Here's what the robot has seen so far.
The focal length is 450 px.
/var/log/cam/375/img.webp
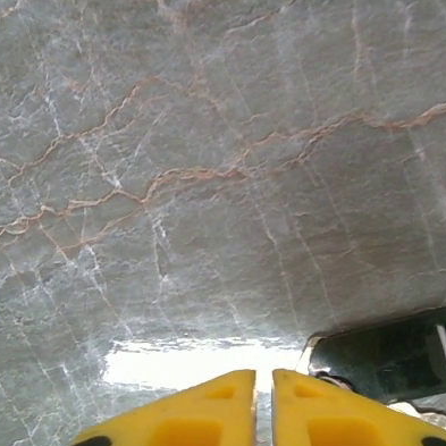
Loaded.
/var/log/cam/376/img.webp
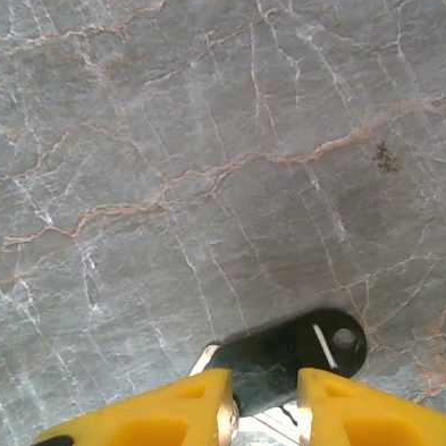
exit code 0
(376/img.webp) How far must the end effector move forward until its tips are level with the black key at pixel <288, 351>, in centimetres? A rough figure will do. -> 3
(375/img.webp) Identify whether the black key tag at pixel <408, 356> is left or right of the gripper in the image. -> right
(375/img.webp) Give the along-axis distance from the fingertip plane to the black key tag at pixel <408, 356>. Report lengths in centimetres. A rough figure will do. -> 2
